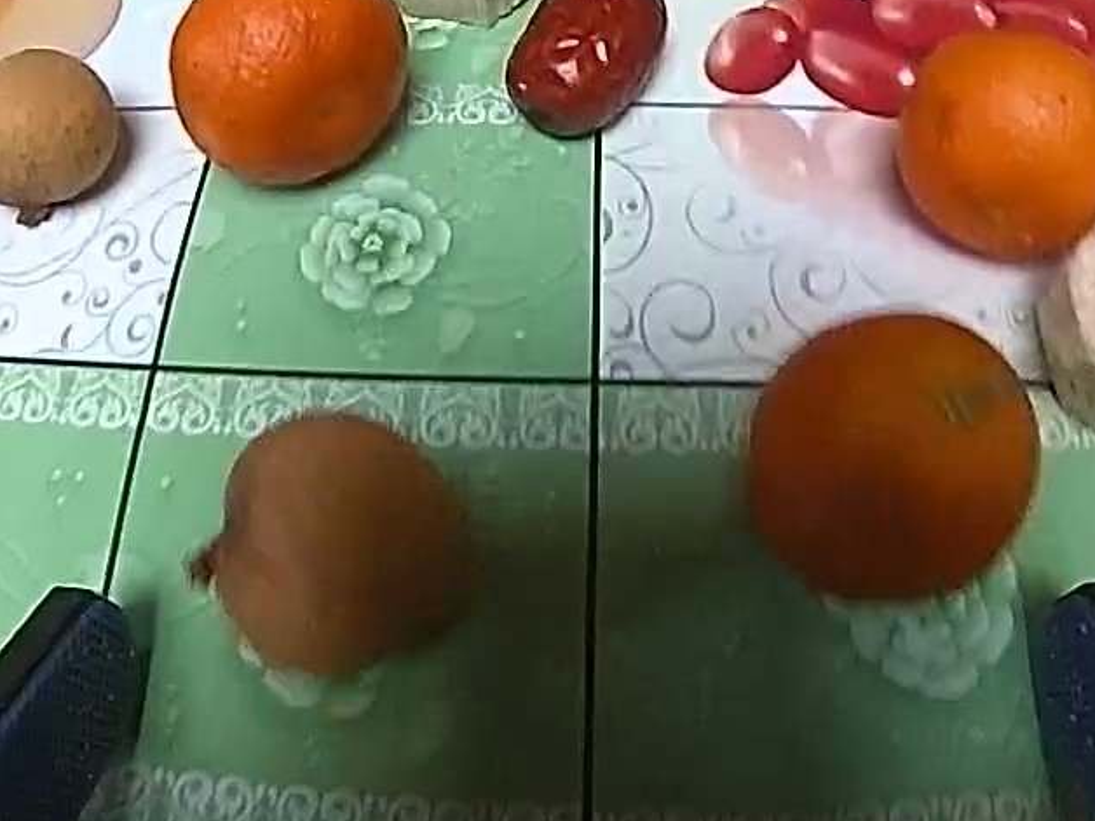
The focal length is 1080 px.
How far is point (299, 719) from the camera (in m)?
0.108
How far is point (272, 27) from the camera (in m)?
0.129
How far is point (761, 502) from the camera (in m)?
0.106
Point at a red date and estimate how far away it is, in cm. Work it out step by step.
Pixel: (595, 39)
Opposite edges: (532, 16), (645, 83)
Size in the image = √((645 − 532)² + (83 − 16)²) = 131 px
Actual size ≈ 1.8 cm
Depth = focal length × actual size ÷ size in the image = 1080 × 1.8 ÷ 131 = 14.8 cm
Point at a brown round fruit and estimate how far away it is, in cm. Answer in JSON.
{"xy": [42, 126], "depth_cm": 13.6}
